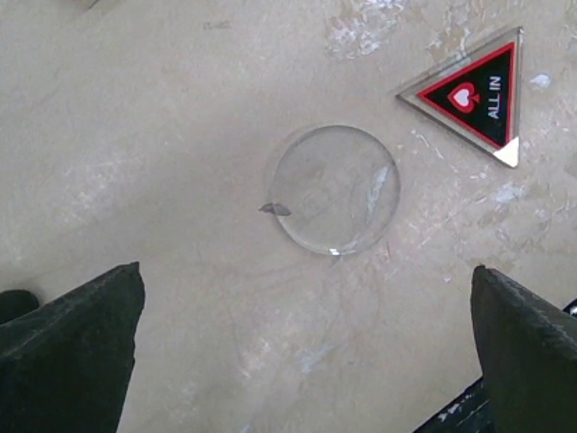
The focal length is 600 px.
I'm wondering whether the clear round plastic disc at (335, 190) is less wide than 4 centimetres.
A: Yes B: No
B
